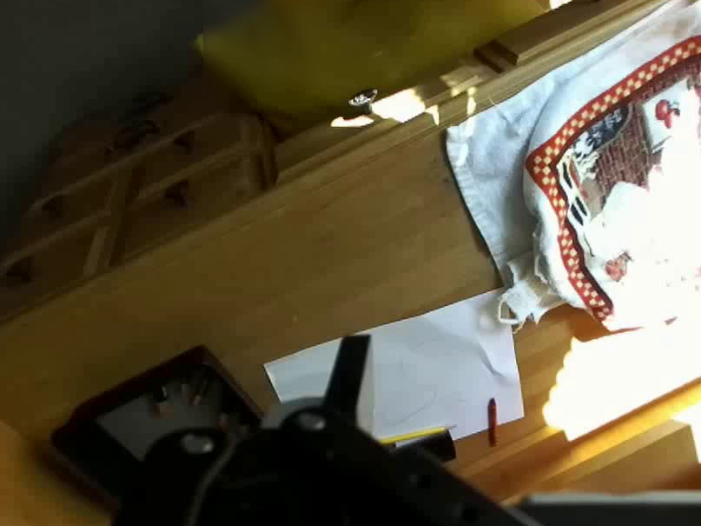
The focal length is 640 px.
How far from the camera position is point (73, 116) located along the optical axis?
1.34m

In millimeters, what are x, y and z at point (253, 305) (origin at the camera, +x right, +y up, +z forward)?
(-98, -44, 668)

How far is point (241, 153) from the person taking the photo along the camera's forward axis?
763 millimetres

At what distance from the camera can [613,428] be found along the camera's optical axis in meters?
0.86

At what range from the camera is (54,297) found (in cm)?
65.4

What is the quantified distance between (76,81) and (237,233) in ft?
2.80

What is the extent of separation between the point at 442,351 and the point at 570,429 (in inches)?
10.43

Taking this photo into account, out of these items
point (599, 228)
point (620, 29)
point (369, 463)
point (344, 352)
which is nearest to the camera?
point (369, 463)

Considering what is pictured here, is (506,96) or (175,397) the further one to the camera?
(175,397)

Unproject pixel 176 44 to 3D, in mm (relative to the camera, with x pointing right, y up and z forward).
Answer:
(-326, 416, 1277)

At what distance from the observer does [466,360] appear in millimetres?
742

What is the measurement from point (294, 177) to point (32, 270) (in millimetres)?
359

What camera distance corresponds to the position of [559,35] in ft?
1.94

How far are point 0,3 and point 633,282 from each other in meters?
1.18

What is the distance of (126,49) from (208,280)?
804 mm

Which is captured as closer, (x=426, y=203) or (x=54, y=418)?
(x=426, y=203)

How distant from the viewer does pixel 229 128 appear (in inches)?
34.25

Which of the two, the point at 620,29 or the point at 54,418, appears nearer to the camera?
the point at 620,29

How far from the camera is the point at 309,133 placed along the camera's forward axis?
70.6 cm

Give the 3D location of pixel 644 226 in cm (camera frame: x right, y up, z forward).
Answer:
(32.6, 4.1, 67.7)

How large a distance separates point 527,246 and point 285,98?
329mm

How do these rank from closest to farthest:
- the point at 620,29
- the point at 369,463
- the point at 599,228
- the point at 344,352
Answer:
the point at 369,463
the point at 344,352
the point at 620,29
the point at 599,228

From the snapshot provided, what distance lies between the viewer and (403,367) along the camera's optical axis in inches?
28.79
